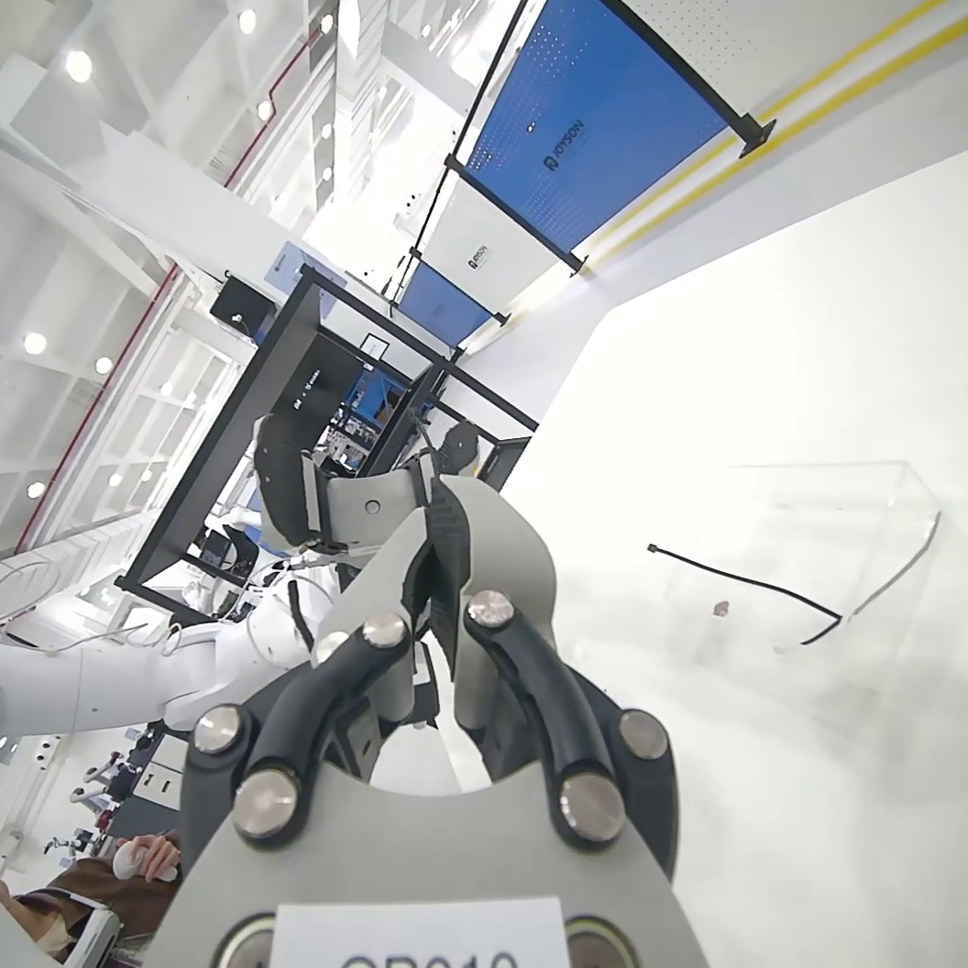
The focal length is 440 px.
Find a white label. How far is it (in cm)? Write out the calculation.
Position in the image: (481, 932)
Edges: (276, 932), (564, 932)
Size in the image = 564 - 276 = 288 px
Real size: about 3.1 cm
Distance from the camera = focal length * real size / size in the image = 440 * 3.1 / 288 = 4.7 cm
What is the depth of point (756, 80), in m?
1.503
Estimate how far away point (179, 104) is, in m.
3.405
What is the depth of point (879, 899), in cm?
14.3
